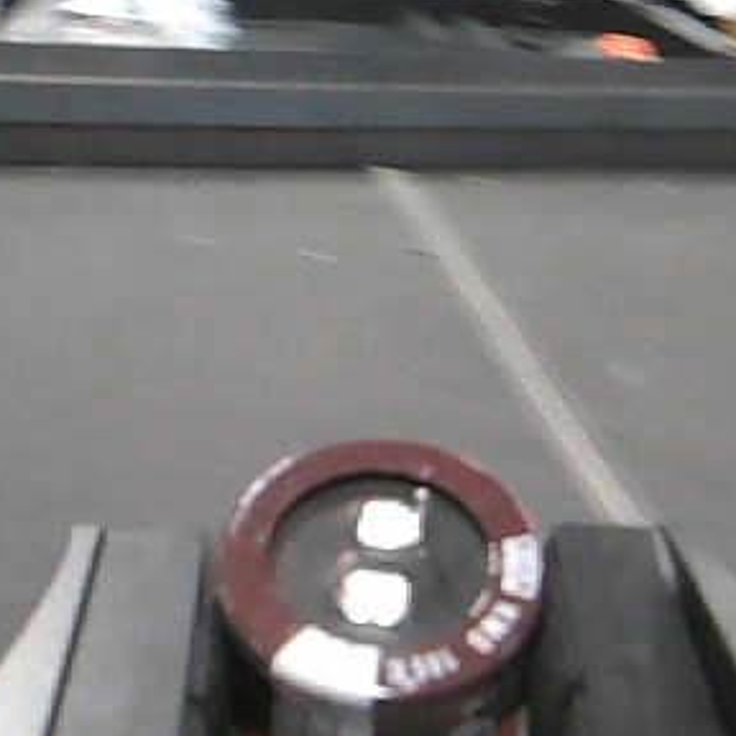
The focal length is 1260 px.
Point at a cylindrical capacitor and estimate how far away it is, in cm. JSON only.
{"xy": [382, 566], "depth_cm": 11.4}
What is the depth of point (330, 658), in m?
0.105
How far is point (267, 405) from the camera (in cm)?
73.4
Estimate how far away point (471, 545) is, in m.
0.115
